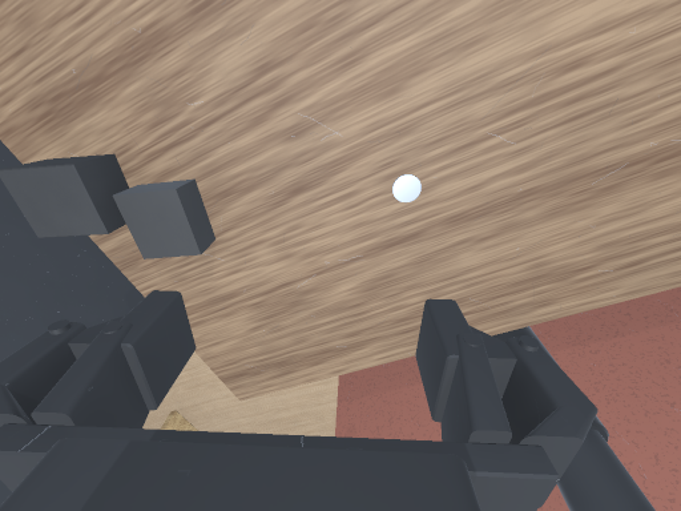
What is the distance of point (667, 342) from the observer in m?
0.528

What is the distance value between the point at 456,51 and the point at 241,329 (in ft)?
1.057

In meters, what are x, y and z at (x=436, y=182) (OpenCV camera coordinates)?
(0.080, -0.060, 0.242)

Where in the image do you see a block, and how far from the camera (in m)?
(166, 218), 0.235 m

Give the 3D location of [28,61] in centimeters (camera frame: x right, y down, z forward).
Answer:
(-22.8, -14.2, 21.3)

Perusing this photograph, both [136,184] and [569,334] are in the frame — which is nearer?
[136,184]

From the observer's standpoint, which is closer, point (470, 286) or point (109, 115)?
point (109, 115)

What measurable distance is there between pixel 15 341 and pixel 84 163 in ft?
1.060

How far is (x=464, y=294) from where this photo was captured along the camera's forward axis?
0.964ft

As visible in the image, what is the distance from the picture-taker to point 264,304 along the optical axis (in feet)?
1.023

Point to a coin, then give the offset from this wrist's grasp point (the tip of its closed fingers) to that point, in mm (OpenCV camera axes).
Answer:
[406, 188], offset (68, -81, 138)

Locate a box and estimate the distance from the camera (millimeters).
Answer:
(68, 194), 217 millimeters

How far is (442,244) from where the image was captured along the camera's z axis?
0.879 ft

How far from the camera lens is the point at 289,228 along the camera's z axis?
0.268 m

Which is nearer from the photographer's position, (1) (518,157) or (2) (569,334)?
(1) (518,157)

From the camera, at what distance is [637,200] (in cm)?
24.0

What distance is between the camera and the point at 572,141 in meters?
0.222

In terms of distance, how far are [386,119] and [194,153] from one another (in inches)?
6.17

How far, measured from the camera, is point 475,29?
0.192 meters

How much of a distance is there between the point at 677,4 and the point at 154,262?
443 mm
